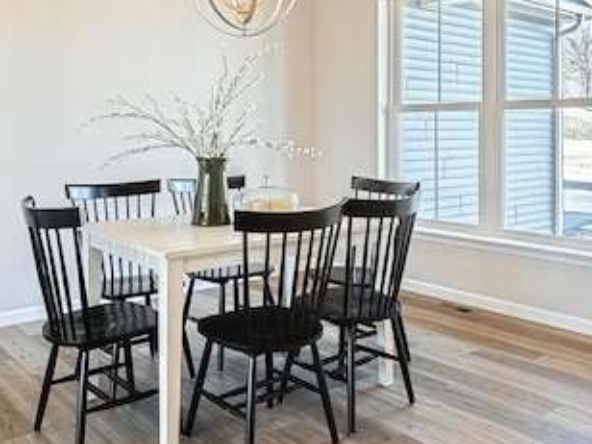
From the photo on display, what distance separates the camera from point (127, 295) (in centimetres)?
297

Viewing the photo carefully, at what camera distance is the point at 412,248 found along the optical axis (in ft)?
16.0

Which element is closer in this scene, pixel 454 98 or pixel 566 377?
pixel 566 377

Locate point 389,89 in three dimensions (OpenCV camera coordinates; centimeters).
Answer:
(72, -104, 500)

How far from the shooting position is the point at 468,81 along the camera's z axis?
4.55 meters

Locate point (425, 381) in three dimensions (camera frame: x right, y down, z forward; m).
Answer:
(0.61, 0.76, 3.21)

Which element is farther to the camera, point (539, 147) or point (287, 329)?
point (539, 147)

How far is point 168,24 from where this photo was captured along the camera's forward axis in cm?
443

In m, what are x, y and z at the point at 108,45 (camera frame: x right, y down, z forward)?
(-1.26, -1.19, 4.13)

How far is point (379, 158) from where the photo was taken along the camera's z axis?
5.03 metres

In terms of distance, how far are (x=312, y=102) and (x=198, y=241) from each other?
10.4ft

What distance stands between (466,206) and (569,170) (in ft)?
2.50

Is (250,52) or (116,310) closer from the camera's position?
(116,310)

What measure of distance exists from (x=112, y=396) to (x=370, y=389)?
1187 mm

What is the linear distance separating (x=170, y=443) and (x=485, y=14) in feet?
11.3

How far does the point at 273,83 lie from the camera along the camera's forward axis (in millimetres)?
5157

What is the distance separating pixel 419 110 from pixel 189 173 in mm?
1786

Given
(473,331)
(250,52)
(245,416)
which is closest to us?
(245,416)

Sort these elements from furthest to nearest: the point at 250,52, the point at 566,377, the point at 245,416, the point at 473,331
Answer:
the point at 250,52, the point at 473,331, the point at 566,377, the point at 245,416

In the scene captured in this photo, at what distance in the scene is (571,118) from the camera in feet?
13.3

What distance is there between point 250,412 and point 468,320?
228 cm

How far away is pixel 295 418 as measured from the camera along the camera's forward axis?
110 inches

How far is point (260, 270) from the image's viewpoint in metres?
3.50
